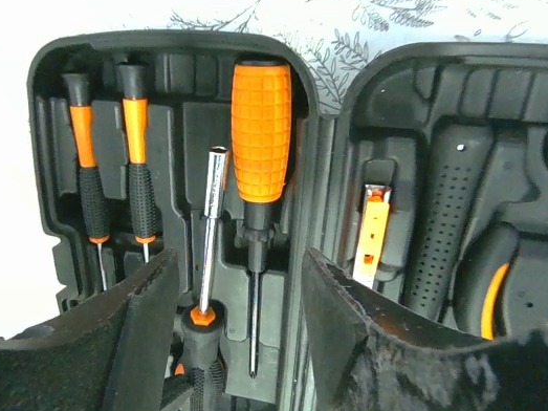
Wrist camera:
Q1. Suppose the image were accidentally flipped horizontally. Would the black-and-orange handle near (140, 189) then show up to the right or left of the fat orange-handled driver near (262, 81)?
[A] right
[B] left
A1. A

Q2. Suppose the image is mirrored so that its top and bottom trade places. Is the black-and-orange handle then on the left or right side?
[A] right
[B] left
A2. B

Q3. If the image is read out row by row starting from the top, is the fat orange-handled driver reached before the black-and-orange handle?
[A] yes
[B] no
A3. A

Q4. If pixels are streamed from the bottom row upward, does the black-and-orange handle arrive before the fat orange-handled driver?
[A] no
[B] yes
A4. B

